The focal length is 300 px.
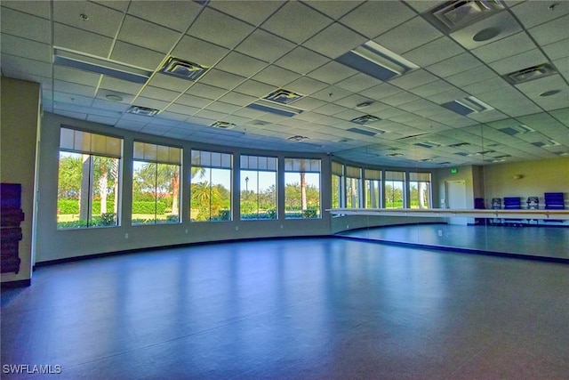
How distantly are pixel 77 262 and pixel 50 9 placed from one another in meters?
5.74

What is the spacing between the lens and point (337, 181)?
39.5 ft

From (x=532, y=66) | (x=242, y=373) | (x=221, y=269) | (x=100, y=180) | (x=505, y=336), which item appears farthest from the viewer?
(x=100, y=180)

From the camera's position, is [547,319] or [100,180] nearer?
[547,319]

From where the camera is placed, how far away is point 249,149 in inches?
428

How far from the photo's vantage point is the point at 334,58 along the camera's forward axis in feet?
13.8

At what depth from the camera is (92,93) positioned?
18.1 feet

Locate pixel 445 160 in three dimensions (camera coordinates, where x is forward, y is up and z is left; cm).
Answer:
(959, 94, -518)

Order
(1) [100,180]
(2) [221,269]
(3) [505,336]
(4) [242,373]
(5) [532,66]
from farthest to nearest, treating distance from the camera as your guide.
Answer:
(1) [100,180] > (2) [221,269] > (5) [532,66] > (3) [505,336] > (4) [242,373]

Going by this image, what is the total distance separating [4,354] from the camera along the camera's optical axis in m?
2.65

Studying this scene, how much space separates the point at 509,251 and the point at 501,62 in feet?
16.5

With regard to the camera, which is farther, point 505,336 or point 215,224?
point 215,224

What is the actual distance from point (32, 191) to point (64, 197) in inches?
87.6

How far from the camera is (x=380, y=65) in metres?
4.46

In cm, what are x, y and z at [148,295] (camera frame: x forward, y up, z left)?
(435, -153, 199)

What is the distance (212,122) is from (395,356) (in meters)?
6.41

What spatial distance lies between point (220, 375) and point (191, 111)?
5.55 metres

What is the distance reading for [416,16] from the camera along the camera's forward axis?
10.7 ft

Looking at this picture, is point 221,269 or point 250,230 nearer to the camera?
point 221,269

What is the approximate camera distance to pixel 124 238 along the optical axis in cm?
812

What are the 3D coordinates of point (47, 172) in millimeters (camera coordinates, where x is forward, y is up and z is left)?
(6754, 402, 5358)

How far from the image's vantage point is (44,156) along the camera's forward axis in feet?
22.0

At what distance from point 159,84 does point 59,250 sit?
480 cm
